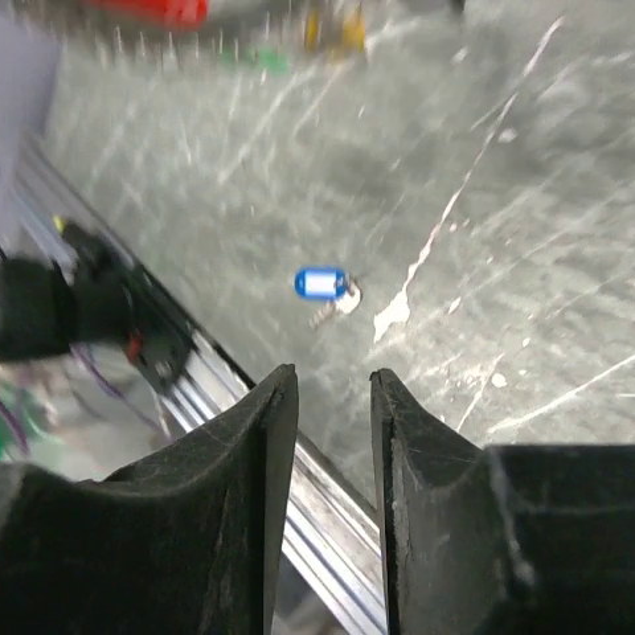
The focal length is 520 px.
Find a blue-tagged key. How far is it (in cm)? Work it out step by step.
Pixel: (315, 283)
Edges: (320, 267), (320, 300)
Apparent size = 300 − 267 = 33 px
True size ≈ 2.4 cm
Depth = focal length × true size / apparent size = 520 × 2.4 / 33 = 37.8 cm
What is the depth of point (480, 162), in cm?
30.7
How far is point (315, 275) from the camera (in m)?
0.381
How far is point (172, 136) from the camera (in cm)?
47.1
